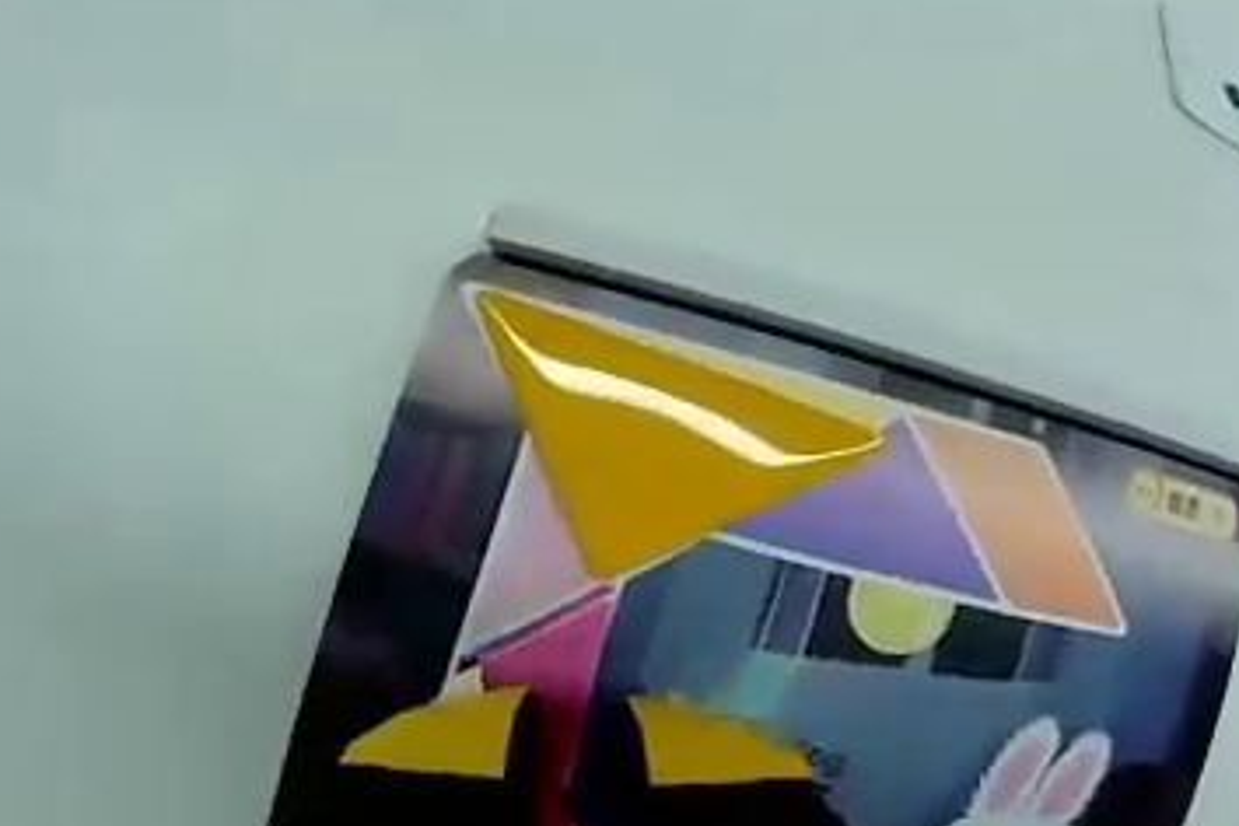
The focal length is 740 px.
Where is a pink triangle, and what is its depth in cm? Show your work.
Position in the image: (533, 572)
Edges: (487, 545), (593, 581)
Span in the image = √((593 - 487)² + (581 - 545)²) = 112 px
Actual span ≈ 2.1 cm
Depth = focal length · actual span / span in the image = 740 · 2.1 / 112 = 13.9 cm
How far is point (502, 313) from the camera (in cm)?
14.8
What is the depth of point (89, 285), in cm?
17.5
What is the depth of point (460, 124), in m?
0.18
